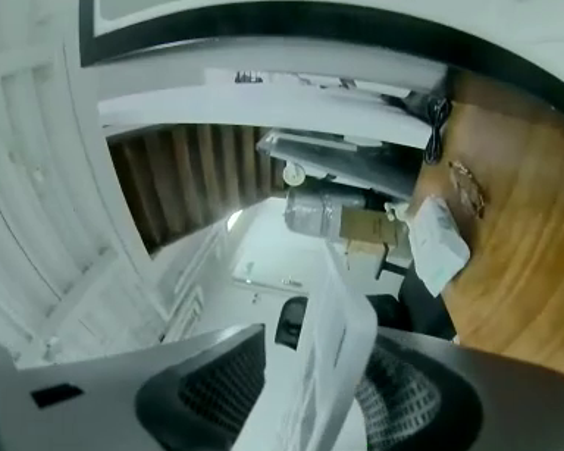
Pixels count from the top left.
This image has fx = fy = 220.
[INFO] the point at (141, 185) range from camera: 197.1 cm
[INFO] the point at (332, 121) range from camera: 110.1 cm
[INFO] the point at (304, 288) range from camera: 349.9 cm
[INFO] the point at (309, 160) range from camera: 111.0 cm
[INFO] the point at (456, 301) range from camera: 33.0 cm
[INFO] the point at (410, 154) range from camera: 145.4 cm
